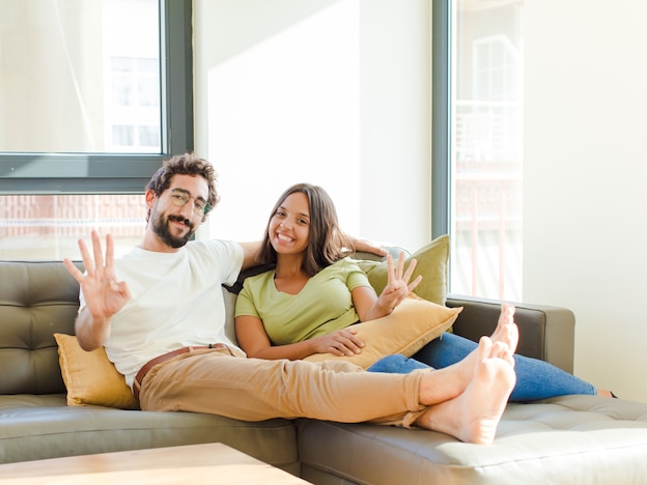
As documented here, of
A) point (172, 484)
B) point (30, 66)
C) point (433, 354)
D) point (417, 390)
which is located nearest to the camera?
point (172, 484)

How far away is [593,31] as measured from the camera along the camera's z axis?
316 cm

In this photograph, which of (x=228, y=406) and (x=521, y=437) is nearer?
(x=521, y=437)

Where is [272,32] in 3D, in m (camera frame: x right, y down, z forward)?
(-0.22, -0.91, 3.87)

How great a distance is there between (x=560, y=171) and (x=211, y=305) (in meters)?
1.40

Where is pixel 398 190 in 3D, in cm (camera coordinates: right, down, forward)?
(36, -25, 422)

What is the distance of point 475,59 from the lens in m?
4.04

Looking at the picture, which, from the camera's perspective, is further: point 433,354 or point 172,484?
point 433,354

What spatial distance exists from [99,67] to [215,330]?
61.0 inches

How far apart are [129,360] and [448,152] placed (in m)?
2.17

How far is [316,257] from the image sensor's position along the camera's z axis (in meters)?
2.97

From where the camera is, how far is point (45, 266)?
2.84 m

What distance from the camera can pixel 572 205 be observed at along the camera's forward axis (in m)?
3.25

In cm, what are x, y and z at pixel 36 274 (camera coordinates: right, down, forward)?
(-90, 10, 280)

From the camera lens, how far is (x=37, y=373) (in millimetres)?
2687

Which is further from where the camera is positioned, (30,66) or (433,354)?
(30,66)

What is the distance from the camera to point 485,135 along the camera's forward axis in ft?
13.1

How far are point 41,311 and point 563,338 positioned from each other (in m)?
1.59

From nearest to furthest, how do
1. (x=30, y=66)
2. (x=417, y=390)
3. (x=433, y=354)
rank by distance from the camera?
(x=417, y=390) < (x=433, y=354) < (x=30, y=66)

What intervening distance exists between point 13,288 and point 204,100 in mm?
1368

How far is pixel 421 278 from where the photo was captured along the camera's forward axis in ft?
8.96

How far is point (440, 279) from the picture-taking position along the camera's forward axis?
2957 mm

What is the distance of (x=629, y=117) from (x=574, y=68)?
1.06 feet
